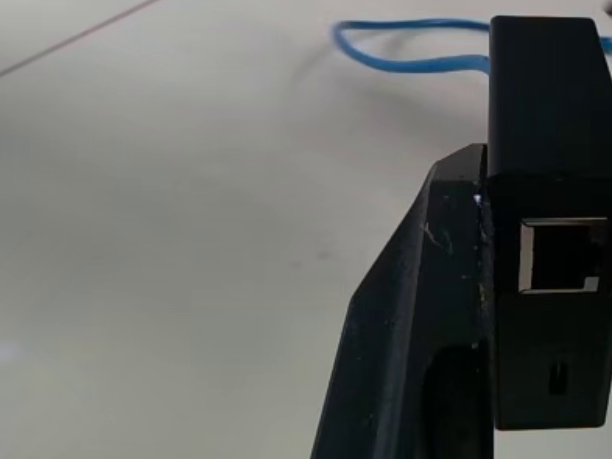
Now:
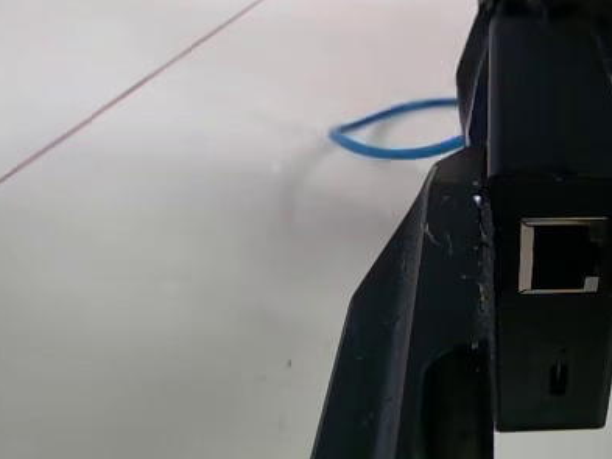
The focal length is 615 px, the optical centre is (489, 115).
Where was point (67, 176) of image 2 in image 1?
[123, 52]
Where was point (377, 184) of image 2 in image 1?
[427, 104]
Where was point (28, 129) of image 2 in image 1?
[90, 4]
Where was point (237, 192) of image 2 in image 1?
[287, 91]
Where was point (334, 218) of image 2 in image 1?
[381, 129]
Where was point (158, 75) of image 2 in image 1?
out of view
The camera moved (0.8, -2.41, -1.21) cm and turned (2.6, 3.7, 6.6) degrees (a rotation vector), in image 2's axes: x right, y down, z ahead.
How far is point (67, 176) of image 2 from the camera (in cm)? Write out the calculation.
Match in image 1: (123, 52)
Lens distortion: too large to triangulate
Estimated depth ≈ 27.6 cm
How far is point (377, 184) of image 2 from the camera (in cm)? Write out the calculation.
Match in image 1: (427, 104)
Lens distortion: small
Corrected for the turn = (427, 104) rotated by (-2.6, -3.7, -6.6) degrees = (387, 141)
Shift in y = 141 − 184 = -43 px
Pixels from centre = 141 − 115 = 26 px
Depth = (focal length × move down − pixels from centre × move ahead) / shift = (615 × (-2.41) − 26 × (-1.21)) / (-43) = (-1482.15 − (-31.46)) / (-43) = -1450.69 / (-43) = 33.7 cm
